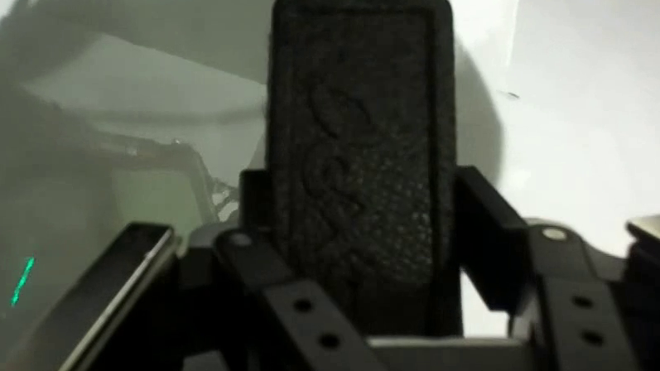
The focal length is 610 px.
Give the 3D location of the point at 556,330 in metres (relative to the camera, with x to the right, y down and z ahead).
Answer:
(0.033, 0.021, 0.095)

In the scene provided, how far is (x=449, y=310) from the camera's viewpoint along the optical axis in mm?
151

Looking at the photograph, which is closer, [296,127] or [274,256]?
[274,256]

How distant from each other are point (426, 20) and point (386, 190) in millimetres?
49

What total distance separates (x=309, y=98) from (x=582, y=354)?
9.2 cm

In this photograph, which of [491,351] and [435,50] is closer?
[491,351]

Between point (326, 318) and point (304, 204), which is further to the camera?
point (304, 204)

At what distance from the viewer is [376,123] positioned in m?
0.160

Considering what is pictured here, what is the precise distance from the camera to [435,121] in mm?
162

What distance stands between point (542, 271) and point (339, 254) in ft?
0.165

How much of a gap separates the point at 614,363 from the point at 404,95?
91mm

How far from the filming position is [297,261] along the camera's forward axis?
14.9cm

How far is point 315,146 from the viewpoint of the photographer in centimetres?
15.6

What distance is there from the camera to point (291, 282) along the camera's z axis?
10.2cm

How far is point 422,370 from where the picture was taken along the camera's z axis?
0.309 feet

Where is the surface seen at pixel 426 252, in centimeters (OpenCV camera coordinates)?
(2.3, 1.6, 15.3)

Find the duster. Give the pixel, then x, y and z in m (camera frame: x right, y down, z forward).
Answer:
[361, 94], at (0.008, -0.024, 0.161)

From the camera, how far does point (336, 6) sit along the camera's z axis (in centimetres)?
16.5
